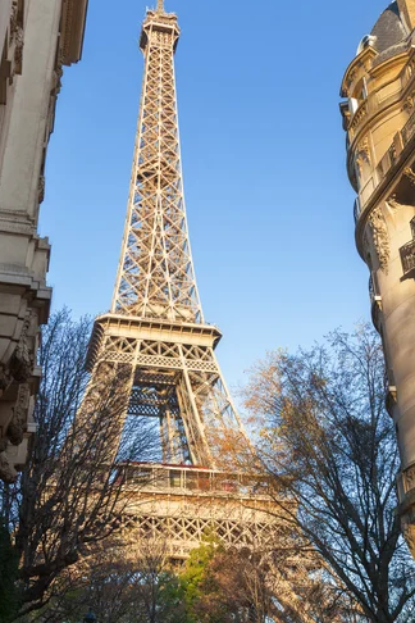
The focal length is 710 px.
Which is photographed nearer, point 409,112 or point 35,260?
point 35,260

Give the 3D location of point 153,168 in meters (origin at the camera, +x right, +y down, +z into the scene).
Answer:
(-5.55, -14.51, 72.18)

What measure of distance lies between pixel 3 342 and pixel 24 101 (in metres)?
5.40

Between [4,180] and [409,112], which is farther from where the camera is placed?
[409,112]

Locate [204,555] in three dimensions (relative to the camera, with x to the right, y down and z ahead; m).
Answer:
(-0.19, 14.31, 41.18)

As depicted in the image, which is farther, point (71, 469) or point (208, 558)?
point (208, 558)

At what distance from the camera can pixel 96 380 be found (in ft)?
80.2

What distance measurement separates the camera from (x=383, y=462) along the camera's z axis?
20.3 meters

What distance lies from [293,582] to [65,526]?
13136 mm

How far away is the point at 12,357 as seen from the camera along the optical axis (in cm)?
1061

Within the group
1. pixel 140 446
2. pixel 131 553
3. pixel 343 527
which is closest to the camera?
pixel 343 527

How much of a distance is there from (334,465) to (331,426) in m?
1.64

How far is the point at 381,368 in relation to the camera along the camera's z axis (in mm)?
21884

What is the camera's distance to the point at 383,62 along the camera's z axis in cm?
2003

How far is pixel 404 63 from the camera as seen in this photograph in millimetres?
19504

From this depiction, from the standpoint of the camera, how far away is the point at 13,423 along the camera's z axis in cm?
1294

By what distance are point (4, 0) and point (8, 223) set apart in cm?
454

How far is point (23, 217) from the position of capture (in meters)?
12.3

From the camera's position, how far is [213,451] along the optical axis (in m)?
24.4

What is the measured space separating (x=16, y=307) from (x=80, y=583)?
1896 centimetres

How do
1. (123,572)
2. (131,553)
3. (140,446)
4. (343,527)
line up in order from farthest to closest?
(131,553)
(123,572)
(140,446)
(343,527)

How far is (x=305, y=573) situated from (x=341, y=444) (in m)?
11.4

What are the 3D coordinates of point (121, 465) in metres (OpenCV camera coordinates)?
(-2.90, 5.17, 23.53)
